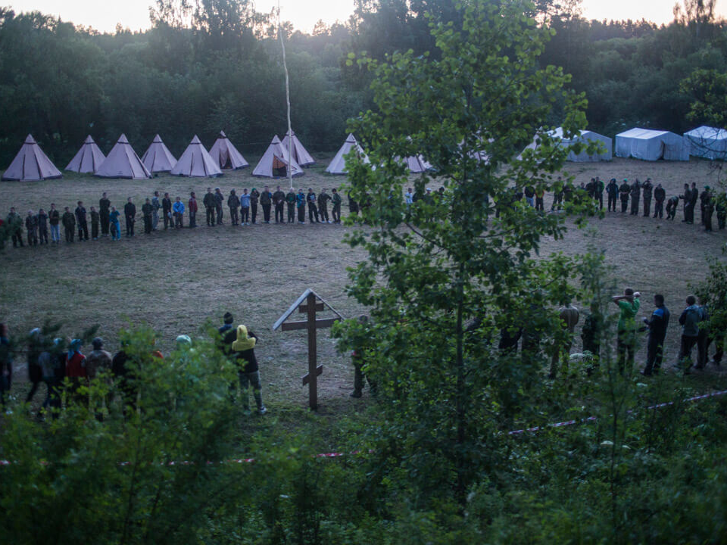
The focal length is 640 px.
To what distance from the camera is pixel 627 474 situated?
5.39 m

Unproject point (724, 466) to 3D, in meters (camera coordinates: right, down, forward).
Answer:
(2.26, 1.22, 4.04)

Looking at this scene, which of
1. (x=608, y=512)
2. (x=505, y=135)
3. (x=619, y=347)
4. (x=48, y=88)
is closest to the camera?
(x=608, y=512)

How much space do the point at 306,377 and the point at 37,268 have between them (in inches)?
420

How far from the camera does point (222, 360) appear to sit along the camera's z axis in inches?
159

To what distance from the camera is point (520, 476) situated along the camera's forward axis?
5342 millimetres

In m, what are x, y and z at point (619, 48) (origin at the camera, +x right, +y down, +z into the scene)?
(21.61, -18.88, 54.17)

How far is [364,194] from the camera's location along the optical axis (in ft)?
18.1

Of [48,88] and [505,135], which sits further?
[48,88]

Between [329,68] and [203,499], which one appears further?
[329,68]

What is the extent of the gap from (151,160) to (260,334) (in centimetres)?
2386

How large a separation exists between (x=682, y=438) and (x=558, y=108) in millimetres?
42416

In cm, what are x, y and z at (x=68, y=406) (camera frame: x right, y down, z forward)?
(-198, 90, 422)

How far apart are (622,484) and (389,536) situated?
6.87 feet

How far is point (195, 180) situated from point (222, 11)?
25.6 meters

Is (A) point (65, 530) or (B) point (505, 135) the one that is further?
(B) point (505, 135)

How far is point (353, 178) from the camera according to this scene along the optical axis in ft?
18.0

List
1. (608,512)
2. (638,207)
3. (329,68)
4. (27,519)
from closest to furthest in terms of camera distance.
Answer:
(27,519) < (608,512) < (638,207) < (329,68)

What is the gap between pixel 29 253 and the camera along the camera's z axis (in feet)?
58.7

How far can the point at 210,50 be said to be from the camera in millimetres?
48072

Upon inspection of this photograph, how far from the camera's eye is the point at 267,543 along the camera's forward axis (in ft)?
16.3

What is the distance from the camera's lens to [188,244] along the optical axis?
1919cm

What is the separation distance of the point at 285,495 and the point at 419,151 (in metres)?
3.15
